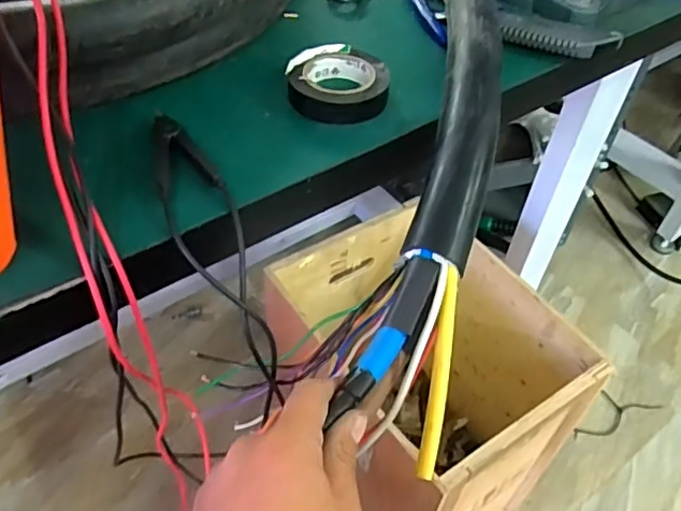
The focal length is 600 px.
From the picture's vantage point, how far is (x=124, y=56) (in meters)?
0.379

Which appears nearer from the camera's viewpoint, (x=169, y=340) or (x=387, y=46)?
(x=387, y=46)

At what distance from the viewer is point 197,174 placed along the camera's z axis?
0.372m

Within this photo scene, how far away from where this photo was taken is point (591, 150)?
84.1cm

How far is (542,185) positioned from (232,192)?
2.016ft

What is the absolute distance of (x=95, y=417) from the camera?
3.891 ft

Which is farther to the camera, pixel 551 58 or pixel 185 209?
pixel 551 58

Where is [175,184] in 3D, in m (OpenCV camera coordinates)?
(-0.100, -0.043, 0.366)

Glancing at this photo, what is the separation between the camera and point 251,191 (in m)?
0.364

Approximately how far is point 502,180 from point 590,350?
665 mm

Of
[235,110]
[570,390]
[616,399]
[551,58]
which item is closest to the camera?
[235,110]

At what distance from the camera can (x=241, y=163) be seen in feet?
1.247

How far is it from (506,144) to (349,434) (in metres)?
1.152

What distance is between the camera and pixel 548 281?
1505mm

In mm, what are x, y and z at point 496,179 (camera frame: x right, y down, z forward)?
(351, -170, 1353)

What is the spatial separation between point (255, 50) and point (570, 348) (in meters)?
0.548

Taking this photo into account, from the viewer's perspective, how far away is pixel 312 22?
526 millimetres

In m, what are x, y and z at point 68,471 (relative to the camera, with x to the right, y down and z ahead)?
(-0.503, 0.400, 1.115)

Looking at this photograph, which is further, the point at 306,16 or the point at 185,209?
the point at 306,16

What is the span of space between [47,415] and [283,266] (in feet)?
2.286

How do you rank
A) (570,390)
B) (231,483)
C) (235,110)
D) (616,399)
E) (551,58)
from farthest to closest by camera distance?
(616,399)
(570,390)
(551,58)
(235,110)
(231,483)

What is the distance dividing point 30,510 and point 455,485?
2.685 feet

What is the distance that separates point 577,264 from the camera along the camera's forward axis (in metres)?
1.555
